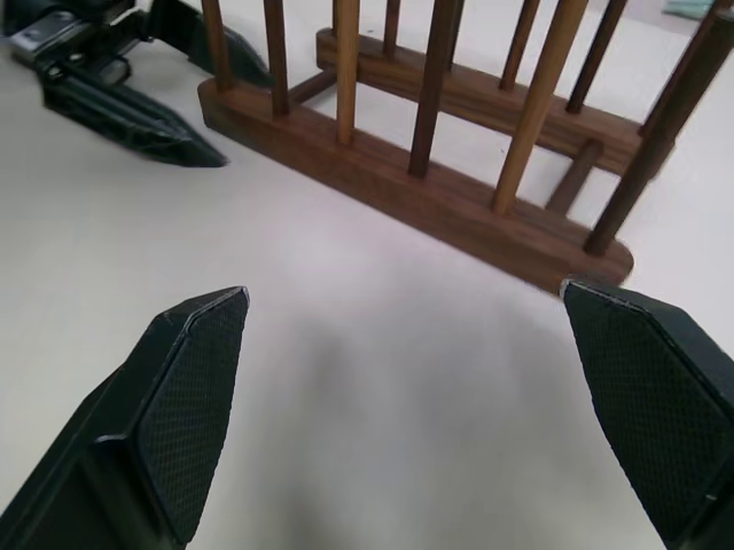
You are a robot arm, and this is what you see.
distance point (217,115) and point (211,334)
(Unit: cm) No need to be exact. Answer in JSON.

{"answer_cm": 18}

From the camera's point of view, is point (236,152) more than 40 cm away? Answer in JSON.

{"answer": false}

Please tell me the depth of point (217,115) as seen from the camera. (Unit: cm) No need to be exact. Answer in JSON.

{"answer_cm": 23}

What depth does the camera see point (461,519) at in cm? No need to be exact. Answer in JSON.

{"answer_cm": 12}

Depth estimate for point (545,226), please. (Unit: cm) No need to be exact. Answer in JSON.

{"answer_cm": 17}

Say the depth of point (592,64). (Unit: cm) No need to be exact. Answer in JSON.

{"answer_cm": 22}

